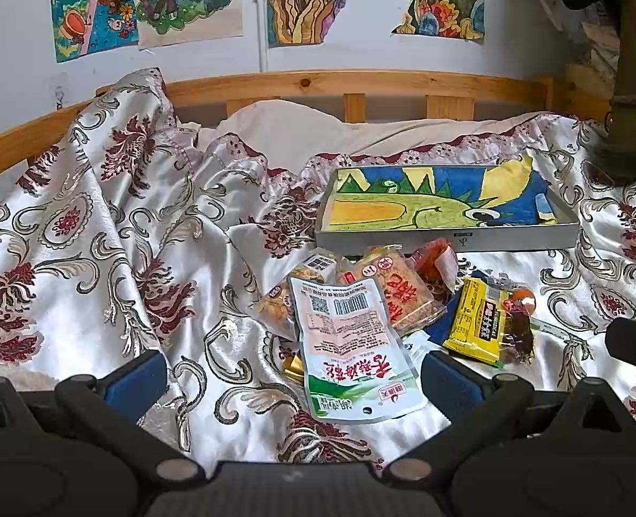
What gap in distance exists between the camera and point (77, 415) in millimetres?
70

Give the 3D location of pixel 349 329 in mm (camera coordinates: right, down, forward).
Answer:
(29, 64, 354)

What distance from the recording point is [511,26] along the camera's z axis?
2.574ft

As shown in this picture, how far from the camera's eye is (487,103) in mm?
827

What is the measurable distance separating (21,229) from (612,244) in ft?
2.563

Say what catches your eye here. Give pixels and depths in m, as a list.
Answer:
- wooden rail (344,80): 0.804 m
- wooden-railed bed (269,80): 0.799 m
- shiny floral bedspread (87,260): 0.341 m

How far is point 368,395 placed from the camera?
0.991 feet

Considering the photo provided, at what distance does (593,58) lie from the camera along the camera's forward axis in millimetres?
593

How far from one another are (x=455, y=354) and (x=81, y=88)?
1013mm

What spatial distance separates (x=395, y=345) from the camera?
33.0 centimetres

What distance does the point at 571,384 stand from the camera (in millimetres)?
268

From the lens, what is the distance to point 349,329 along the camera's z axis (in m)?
0.354

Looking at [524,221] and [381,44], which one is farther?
[381,44]

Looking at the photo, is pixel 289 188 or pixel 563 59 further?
pixel 563 59

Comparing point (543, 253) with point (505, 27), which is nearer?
point (543, 253)

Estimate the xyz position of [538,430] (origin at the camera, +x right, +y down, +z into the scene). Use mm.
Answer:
(56, 43, 82)

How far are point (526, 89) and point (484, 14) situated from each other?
8.29 inches

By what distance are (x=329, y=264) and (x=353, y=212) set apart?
0.649 ft
